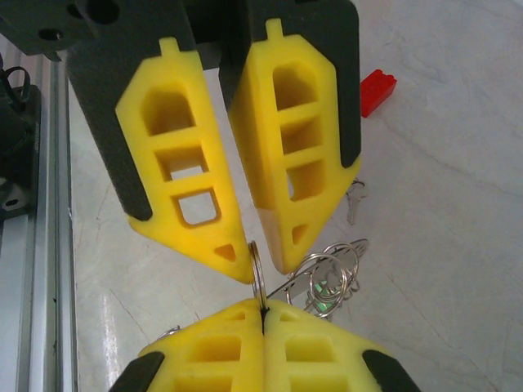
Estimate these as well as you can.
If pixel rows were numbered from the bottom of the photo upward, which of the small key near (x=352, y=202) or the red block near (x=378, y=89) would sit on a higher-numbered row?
The red block
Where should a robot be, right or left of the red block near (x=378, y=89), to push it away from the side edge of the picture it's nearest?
Right
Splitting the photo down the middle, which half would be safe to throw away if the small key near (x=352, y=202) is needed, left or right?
Left
